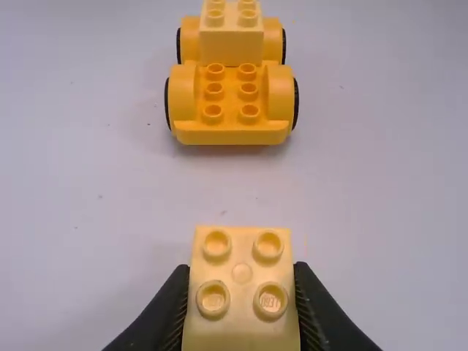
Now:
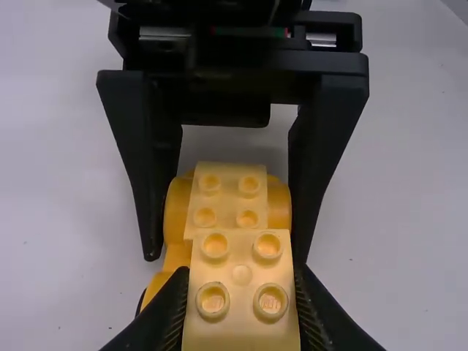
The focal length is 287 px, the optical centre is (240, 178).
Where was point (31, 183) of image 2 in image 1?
[72, 50]
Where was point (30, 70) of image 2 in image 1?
out of view
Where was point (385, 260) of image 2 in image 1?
[372, 89]
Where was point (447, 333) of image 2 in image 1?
[422, 127]
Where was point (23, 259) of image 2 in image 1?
[74, 92]
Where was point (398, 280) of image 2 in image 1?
[383, 99]
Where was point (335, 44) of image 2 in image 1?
out of view
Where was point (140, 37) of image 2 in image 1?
out of view
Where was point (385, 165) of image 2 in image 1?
[372, 35]
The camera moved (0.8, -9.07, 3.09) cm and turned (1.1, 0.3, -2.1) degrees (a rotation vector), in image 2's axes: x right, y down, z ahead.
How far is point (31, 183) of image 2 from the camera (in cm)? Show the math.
In image 1: (72, 50)
Lens distortion: small
Without the rotation = (72, 50) rotated by (-1.1, -0.3, 2.1) degrees = (76, 50)
Shift in y = 50 - 183 = -133 px
Pixels from centre = 50 - 178 = -128 px
Depth = (focal length × move down - pixels from centre × move ahead) / shift = (287 × (-9.07) - (-128) × 3.09) / (-133) = (-2603.09 - (-395.52)) / (-133) = -2207.57 / (-133) = 16.6 cm
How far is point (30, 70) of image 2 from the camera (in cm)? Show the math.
In image 1: out of view, so can't triangulate
Depth by eye ≈ 22.6 cm
